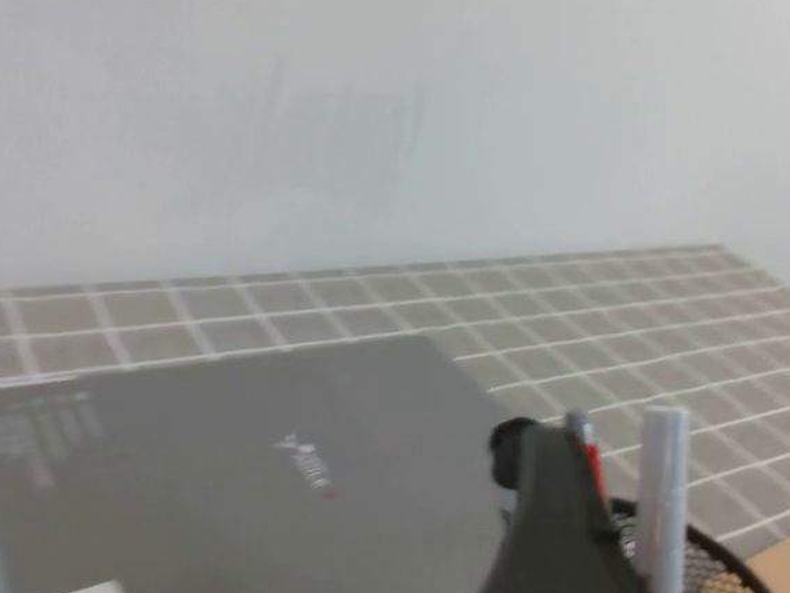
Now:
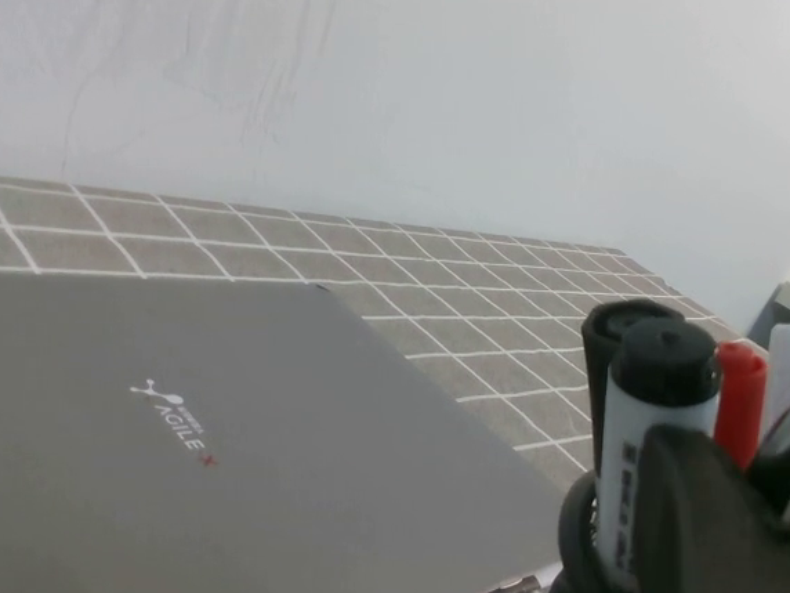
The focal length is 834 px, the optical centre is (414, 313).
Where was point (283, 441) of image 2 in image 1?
[386, 473]
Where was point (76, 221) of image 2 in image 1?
[238, 309]
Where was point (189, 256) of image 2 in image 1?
[321, 324]
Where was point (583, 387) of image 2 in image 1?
[652, 397]
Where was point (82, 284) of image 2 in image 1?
[243, 362]
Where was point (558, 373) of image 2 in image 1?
[629, 387]
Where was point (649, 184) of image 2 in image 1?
[743, 182]
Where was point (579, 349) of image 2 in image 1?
[655, 360]
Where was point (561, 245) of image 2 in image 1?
[658, 251]
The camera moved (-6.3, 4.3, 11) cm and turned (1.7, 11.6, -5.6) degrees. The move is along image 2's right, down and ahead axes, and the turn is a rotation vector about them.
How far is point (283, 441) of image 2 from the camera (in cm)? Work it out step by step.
Same point in image 1: (386, 473)
Lens distortion: small
With the camera's turn undone = (386, 473) rotated by (-1.7, -11.6, 5.6) degrees = (195, 492)
Shift in x = 195 - 283 = -88 px
Pixels from centre = 195 - 414 = -219 px
Depth = (focal length * move right - pixels from centre * move ahead) / shift = (834 * (-6.3) - (-219) * 11) / (-88) = (-5254.2 - (-2409)) / (-88) = -2845.2 / (-88) = 32.3 cm
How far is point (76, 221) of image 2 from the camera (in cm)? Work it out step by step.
Same point in image 1: (238, 309)
Lens distortion: small
With the camera's turn undone = (238, 309) rotated by (-1.7, -11.6, 5.6) degrees = (51, 307)
Shift in y = 307 - 221 = 86 px
Pixels from centre = 307 - 313 = -6 px
Depth = (focal length * move down - pixels from centre * move ahead) / shift = (834 * 4.3 - (-6) * 11) / 86 = (3586.2 - (-66)) / 86 = 3652.2 / 86 = 42.5 cm
